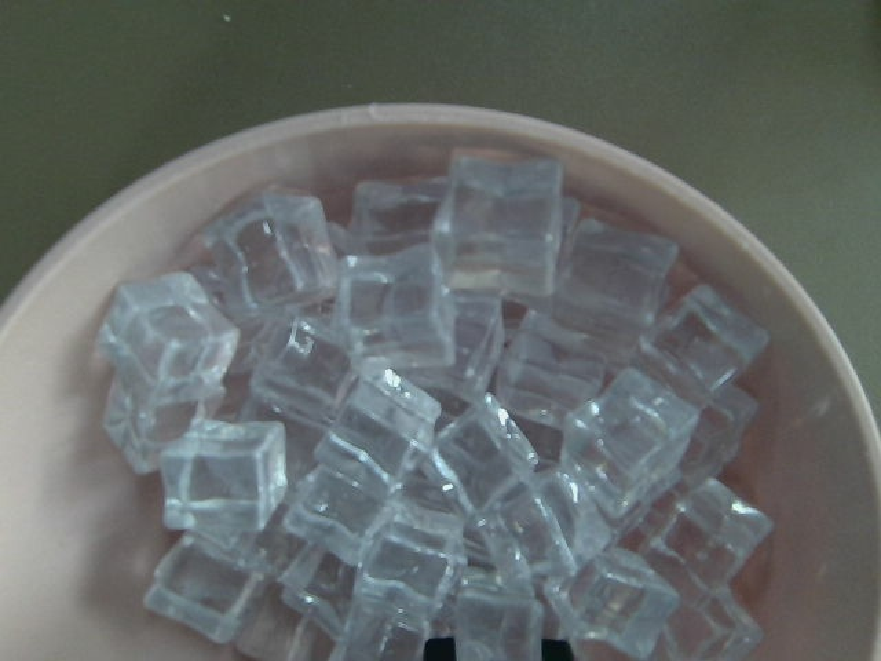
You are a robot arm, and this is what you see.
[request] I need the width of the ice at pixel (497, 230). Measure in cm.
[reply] 2.6 centimeters or so.
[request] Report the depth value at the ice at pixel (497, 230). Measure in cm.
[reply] About 13.1 centimeters from the camera.
